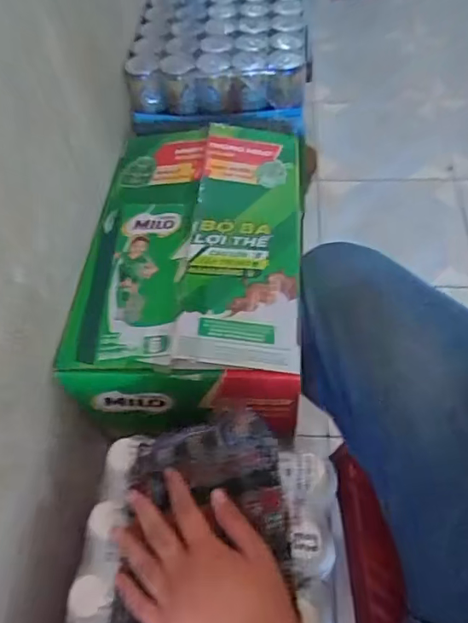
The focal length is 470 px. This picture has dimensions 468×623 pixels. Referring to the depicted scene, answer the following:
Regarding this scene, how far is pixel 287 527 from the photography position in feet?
1.27

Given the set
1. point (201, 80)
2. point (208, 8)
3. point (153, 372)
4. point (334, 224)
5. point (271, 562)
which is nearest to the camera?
point (271, 562)

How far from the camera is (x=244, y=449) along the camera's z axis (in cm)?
40.1

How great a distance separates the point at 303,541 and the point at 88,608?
0.18m

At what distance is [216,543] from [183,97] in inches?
23.46

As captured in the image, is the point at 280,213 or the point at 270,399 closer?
the point at 270,399

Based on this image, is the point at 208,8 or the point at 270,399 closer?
the point at 270,399

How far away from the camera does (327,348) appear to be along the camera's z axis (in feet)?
1.90

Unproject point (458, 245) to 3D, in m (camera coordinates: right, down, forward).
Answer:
(0.675, -0.198, 1.428)

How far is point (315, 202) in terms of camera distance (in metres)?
1.39

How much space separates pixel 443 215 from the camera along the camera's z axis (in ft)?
4.70

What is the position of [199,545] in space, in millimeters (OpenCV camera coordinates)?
(-27, 179, 361)

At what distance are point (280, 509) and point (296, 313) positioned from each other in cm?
19.6

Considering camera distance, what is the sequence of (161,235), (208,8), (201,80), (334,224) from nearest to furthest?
(161,235)
(201,80)
(208,8)
(334,224)

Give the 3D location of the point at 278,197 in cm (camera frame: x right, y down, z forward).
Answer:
(5.8, -15.0, 61.9)

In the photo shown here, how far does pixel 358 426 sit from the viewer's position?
54.0 centimetres

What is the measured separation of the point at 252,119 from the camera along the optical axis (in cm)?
69.4

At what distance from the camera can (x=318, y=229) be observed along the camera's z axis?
4.586 ft

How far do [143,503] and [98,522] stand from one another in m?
0.04

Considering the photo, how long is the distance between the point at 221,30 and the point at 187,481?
67.8 centimetres

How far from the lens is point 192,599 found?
33.7 centimetres

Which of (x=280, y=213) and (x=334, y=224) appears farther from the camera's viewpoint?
(x=334, y=224)

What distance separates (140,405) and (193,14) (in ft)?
2.11
